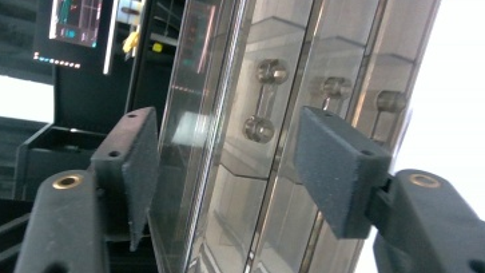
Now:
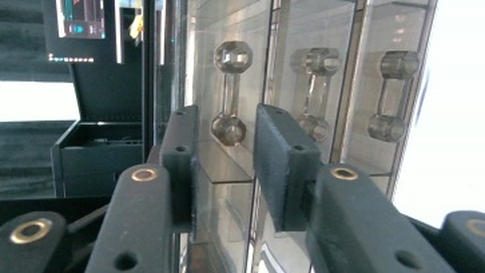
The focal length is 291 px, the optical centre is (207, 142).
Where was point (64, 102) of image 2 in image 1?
[40, 103]
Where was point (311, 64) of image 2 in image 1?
[329, 89]
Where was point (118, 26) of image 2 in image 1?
[111, 38]
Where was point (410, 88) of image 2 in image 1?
[396, 123]
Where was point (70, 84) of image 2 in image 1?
[50, 87]
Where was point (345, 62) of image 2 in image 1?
[351, 93]
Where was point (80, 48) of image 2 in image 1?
[68, 53]
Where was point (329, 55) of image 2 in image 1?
[344, 84]
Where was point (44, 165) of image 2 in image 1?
[5, 164]
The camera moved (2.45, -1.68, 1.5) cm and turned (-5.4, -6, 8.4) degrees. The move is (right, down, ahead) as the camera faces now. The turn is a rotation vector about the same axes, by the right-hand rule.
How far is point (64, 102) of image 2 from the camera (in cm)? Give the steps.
Same point in image 1: (40, 103)
Lens distortion: small
With the camera's turn undone = (40, 103) rotated by (5.4, 6, -8.4) degrees = (71, 99)
Parallax in x = 71 − 64 = 7 px, too small to triangulate
Depth by eye ≈ 162.4 cm
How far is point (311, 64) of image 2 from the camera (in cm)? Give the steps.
Same point in image 1: (329, 89)
Lens distortion: small
With the camera's turn undone = (329, 89) rotated by (5.4, 6, -8.4) degrees = (358, 36)
Parallax in x = 358 − 311 = 47 px
Pixels from centre = 358 − 207 = 151 px
Depth = (focal length × move right − pixels from centre × move ahead) / parallax = (291 × 2.45 − 151 × 1.5) / 47 = (712.95 − 226.5) / 47 = 486.45 / 47 = 10.3 cm
